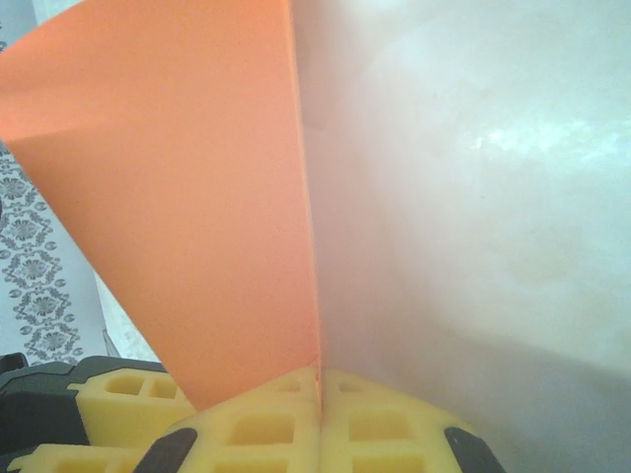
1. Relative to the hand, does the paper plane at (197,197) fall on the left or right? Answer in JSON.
{"answer": "left"}
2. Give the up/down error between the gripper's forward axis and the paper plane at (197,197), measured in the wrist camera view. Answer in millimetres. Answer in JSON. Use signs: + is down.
{"down_mm": -38}
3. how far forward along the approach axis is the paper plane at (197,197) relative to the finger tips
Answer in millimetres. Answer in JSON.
{"answer_mm": 30}
